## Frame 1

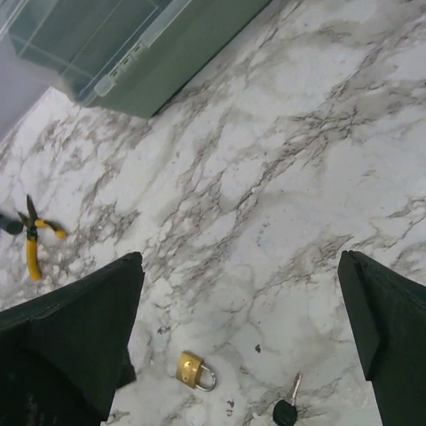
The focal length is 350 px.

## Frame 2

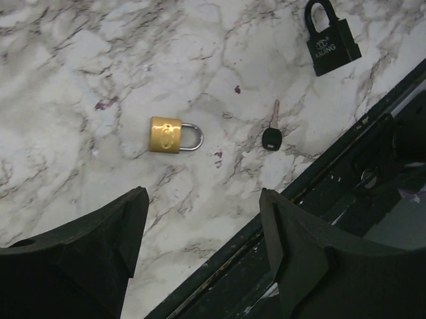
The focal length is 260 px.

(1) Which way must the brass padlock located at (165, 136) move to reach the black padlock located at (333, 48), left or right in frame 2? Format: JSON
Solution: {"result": "right"}
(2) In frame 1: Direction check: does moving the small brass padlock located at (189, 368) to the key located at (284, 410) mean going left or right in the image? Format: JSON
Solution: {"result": "right"}
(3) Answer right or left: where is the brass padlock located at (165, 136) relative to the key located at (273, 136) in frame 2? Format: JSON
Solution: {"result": "left"}
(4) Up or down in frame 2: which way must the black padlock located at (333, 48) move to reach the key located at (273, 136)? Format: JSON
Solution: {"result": "down"}
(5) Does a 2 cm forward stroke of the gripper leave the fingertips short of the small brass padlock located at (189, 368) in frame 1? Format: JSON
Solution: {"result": true}
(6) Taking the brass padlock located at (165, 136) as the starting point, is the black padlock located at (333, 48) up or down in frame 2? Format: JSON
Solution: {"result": "up"}
